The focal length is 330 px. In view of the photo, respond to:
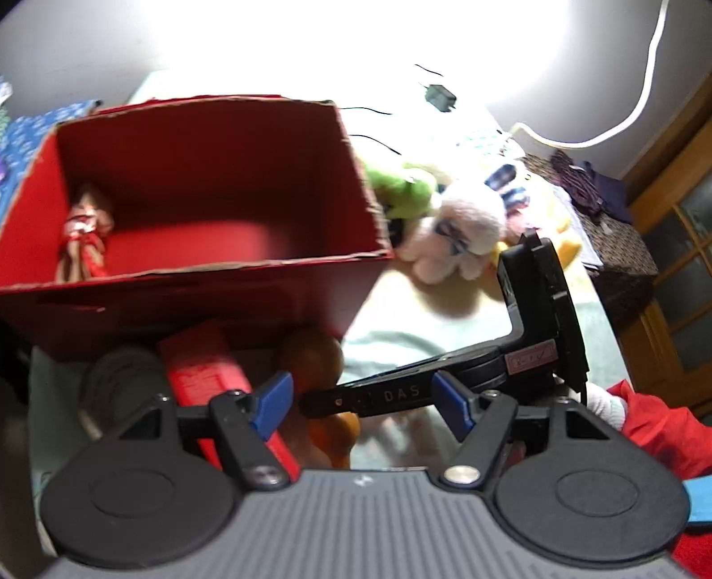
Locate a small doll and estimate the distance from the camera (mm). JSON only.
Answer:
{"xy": [85, 232], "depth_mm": 243}

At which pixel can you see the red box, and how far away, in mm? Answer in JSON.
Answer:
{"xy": [213, 286], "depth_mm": 183}

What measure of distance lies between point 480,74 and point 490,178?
561mm

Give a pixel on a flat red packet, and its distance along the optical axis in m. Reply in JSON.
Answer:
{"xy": [208, 371], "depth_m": 0.186}

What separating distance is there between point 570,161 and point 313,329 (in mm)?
1096

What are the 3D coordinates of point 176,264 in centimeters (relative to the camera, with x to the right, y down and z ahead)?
(-18.3, -2.7, 30.5)

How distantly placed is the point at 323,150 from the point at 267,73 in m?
0.39

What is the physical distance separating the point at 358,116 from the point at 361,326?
1.315ft

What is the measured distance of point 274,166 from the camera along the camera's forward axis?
34.7 cm

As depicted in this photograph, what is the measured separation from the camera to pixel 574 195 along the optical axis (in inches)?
33.79

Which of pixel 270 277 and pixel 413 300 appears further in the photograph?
pixel 413 300

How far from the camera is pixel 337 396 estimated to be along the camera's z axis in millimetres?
212

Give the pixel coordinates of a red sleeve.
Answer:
[660, 429]

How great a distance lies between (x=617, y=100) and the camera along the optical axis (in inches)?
29.09

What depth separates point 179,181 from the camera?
0.32 m

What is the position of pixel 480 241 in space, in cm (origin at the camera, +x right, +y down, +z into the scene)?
(13.0, -5.0, 33.0)

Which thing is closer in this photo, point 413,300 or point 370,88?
point 413,300

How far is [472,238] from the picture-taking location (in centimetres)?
32.8

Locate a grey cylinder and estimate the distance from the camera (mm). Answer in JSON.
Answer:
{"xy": [119, 384], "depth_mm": 232}

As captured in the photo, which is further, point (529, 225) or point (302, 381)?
point (529, 225)

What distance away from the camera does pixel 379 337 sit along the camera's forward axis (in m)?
0.33

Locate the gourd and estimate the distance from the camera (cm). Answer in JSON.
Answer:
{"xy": [311, 362], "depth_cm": 24.5}

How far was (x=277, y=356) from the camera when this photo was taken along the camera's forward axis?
263mm
